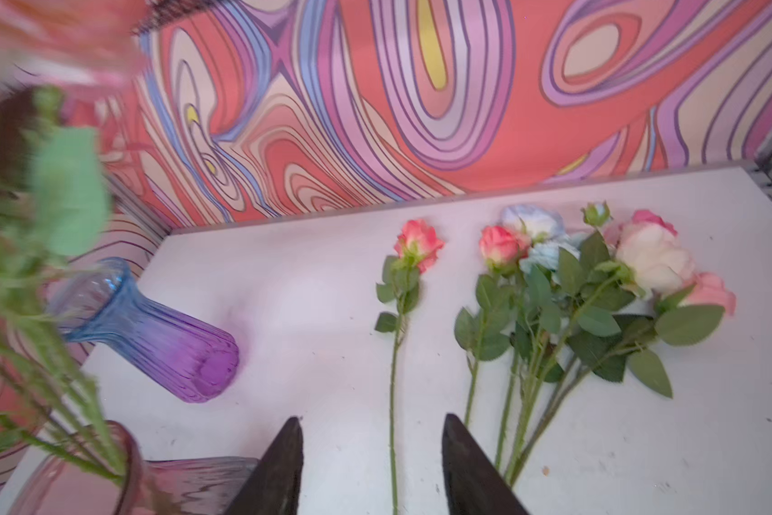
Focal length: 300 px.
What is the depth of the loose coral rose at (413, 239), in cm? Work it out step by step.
Actual span ≈ 6.8 cm
Edge pixels: (401, 230), (436, 256)
Span in the image = √((436 - 401)² + (256 - 230)²) = 44 px
Distance = focal length · actual span / span in the image = 300 · 6.8 / 44 = 46.4 cm
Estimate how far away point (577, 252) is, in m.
0.353
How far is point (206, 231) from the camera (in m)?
0.766
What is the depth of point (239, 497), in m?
0.065
